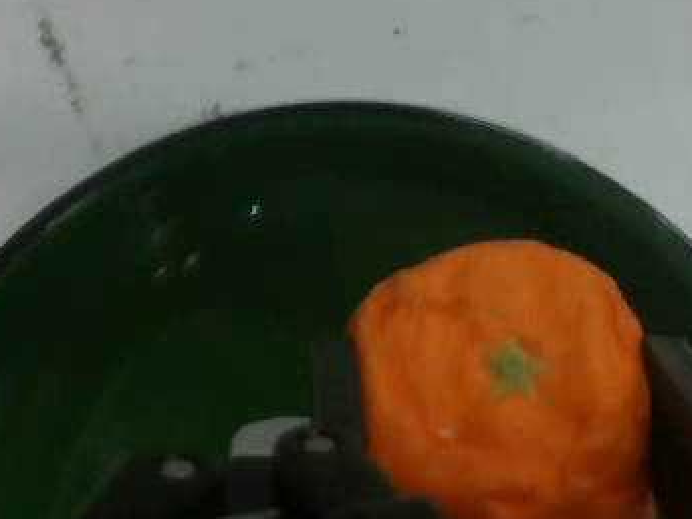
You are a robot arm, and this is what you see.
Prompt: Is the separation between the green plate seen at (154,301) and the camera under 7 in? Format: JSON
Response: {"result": false}

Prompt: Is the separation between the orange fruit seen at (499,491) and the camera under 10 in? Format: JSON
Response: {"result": true}

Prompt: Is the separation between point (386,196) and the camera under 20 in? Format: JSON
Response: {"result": true}

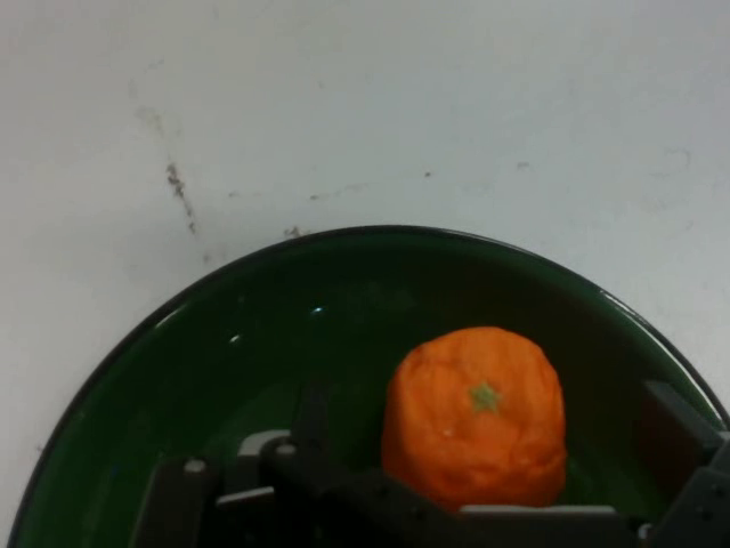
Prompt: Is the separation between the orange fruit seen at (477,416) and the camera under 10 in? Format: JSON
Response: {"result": true}

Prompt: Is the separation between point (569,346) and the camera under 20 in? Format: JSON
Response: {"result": true}

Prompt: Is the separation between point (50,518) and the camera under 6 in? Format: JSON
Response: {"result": false}

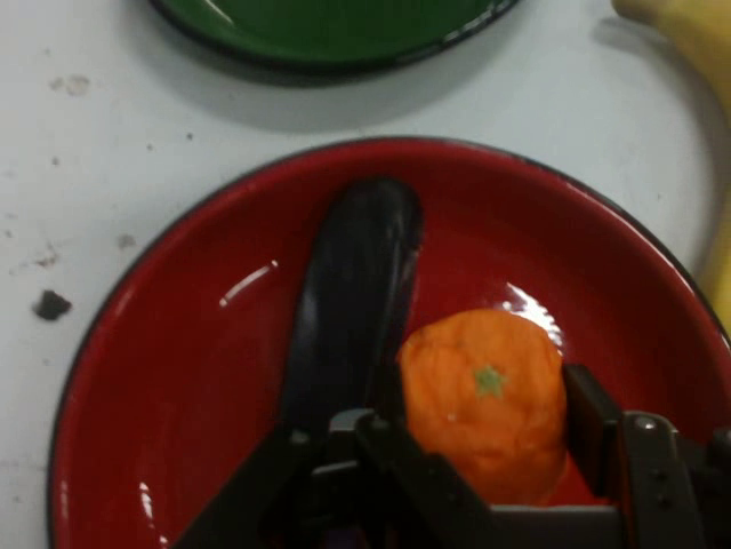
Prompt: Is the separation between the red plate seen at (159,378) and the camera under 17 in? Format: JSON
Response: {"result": true}

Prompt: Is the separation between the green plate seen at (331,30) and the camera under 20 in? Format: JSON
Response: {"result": true}

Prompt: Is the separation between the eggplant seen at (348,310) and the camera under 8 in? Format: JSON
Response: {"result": false}

